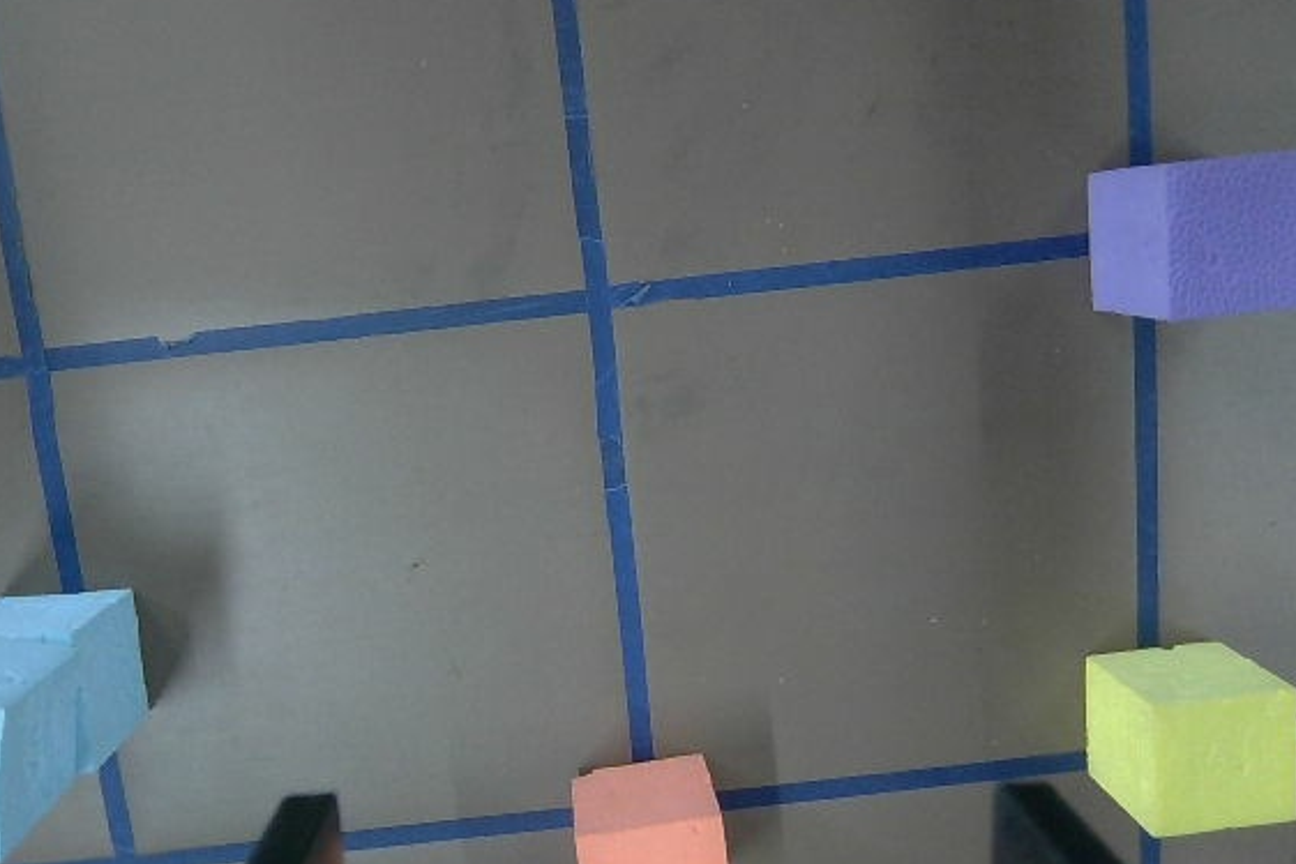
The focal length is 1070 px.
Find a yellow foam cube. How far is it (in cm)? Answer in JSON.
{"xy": [1193, 726], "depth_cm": 43.4}
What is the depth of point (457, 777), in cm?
49.7
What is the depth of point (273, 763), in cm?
49.5
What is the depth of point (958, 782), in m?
0.50
